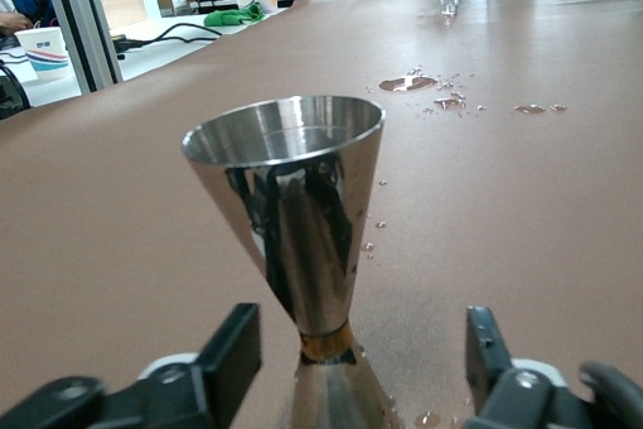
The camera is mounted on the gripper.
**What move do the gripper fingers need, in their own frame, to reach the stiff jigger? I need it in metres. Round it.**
left by 0.01 m, then up by 0.07 m, then back by 0.06 m

